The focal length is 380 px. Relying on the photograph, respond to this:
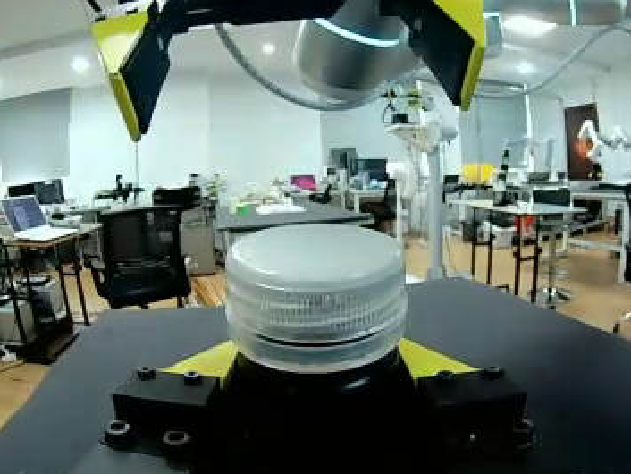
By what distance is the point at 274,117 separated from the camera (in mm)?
4749

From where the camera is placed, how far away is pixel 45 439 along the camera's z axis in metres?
0.237

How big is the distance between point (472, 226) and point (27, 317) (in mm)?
4376

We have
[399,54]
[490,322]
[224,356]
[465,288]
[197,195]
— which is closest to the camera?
[224,356]

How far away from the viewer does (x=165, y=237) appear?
2.113 metres

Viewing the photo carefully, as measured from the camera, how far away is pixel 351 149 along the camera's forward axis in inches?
182.29

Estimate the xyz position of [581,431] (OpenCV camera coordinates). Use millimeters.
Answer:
(221, 172, 229)

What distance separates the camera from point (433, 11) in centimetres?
12.7

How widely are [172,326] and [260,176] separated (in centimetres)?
440.4

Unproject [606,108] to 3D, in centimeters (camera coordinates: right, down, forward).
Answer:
(454.4, -183.2, 433.5)

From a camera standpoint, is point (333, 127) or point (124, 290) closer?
point (124, 290)

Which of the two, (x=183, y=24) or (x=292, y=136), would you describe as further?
(x=292, y=136)

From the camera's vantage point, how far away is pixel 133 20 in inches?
4.49

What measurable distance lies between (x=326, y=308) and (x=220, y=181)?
4.558 meters

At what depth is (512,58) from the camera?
13.779 ft

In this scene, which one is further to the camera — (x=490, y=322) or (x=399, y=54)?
(x=490, y=322)

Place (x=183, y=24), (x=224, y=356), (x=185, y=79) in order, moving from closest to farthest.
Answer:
1. (x=224, y=356)
2. (x=183, y=24)
3. (x=185, y=79)

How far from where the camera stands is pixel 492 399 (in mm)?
72

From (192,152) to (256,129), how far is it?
2.929 feet

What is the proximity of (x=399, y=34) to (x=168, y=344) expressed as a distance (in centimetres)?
46.5

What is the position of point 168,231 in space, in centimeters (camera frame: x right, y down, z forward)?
(-86.2, -1.8, 212.1)

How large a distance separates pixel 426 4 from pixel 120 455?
0.583ft

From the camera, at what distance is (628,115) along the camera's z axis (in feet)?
13.098
